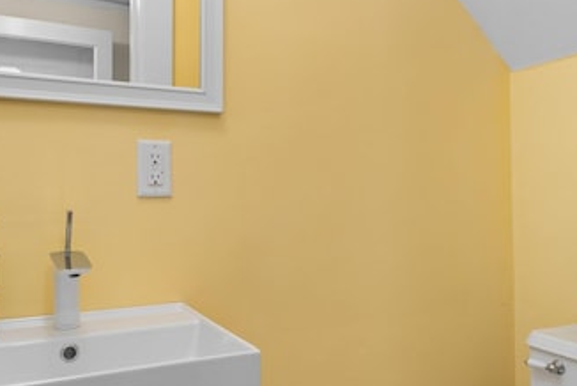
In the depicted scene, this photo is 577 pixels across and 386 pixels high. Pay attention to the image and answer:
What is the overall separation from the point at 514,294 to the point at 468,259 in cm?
22

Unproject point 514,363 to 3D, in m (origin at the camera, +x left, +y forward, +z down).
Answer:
(-0.67, 1.66, 0.51)

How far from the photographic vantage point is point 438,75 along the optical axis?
1.54 metres

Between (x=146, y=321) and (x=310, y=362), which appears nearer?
(x=146, y=321)

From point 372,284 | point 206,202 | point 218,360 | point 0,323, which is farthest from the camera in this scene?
point 372,284

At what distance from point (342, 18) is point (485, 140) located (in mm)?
574

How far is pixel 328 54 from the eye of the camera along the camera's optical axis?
1370mm

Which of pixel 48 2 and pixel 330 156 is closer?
pixel 48 2

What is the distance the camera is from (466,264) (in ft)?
5.19

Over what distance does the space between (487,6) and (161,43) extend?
0.94 m

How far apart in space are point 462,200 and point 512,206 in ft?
0.66

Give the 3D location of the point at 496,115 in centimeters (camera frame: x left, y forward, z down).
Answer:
(-61, 166, -22)

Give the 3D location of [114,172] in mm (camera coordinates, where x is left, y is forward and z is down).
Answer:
(359, 1106, -41)

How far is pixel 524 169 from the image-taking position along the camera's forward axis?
164 cm

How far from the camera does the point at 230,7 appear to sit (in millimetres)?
1241

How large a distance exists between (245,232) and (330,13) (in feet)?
1.93

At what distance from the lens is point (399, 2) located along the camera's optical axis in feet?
4.89

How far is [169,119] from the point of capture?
117 cm

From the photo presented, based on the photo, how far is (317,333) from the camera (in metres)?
1.33

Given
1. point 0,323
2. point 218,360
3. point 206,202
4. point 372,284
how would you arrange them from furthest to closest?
point 372,284
point 206,202
point 0,323
point 218,360

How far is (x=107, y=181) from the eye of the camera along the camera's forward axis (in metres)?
1.10

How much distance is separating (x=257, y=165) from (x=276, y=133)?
9 centimetres

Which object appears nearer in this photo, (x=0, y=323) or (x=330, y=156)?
(x=0, y=323)
